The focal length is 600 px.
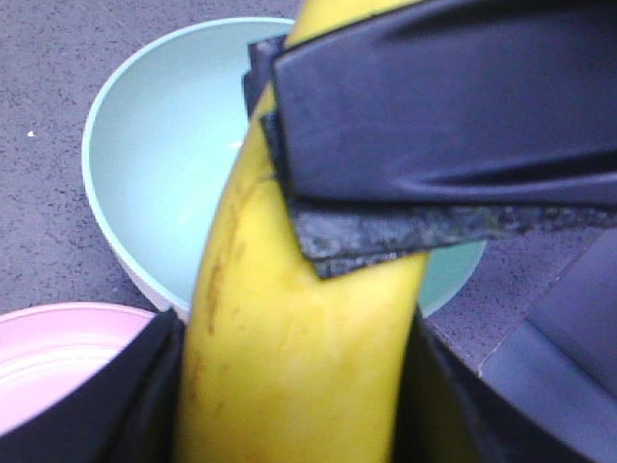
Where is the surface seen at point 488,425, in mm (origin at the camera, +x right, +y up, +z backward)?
(24, -26, -82)

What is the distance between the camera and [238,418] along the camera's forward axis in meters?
0.097

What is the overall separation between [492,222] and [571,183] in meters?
0.012

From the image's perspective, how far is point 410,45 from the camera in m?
0.084

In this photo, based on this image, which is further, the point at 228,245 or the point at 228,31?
the point at 228,31

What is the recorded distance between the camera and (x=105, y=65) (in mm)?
421

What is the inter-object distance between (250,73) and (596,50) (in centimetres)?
5.9

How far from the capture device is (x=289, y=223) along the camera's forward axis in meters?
0.097

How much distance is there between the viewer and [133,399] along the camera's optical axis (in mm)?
87

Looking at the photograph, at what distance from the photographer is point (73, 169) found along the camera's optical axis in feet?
1.209

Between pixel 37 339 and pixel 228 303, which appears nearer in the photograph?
pixel 228 303

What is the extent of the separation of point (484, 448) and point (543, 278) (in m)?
0.345

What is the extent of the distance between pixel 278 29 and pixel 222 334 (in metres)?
0.279

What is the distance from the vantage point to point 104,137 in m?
0.281

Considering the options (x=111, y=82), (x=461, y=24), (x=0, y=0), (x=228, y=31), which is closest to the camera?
(x=461, y=24)

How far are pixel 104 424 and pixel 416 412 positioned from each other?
5.2cm

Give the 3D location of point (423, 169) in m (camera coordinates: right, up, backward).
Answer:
(0.017, 0.009, -0.086)

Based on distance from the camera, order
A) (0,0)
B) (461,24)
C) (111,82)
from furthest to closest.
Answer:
(0,0) > (111,82) > (461,24)

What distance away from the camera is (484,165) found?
8.6 cm

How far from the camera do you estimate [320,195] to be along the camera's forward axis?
0.089 metres

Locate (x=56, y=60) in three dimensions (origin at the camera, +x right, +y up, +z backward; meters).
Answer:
(-0.175, 0.119, -0.415)

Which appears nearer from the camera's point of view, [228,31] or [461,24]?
[461,24]
